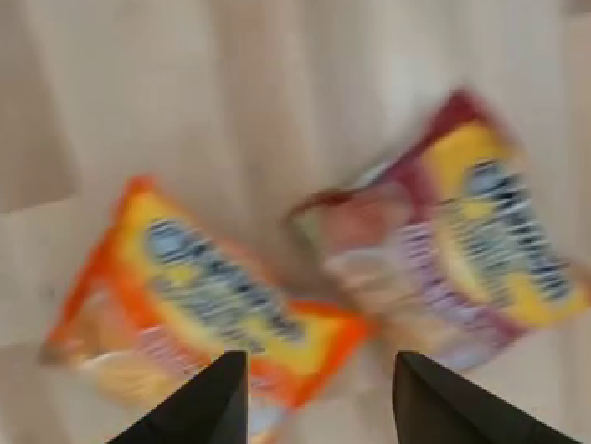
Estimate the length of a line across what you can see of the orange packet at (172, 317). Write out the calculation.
True size ≈ 13.1 cm
Opposite edges: (86, 260), (303, 404)
Size in the image = √((303 - 86)² + (404 - 260)²) = 260 px
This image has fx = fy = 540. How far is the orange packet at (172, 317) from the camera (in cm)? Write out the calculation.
Depth = focal length × true size / size in the image = 540 × 13.1 / 260 = 27.2 cm
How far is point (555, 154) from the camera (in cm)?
28.2
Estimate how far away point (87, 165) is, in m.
0.285
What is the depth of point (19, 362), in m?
0.307
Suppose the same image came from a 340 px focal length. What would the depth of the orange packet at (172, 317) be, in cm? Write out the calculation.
Depth = focal length × true size / size in the image = 340 × 13.1 / 260 = 17.1 cm
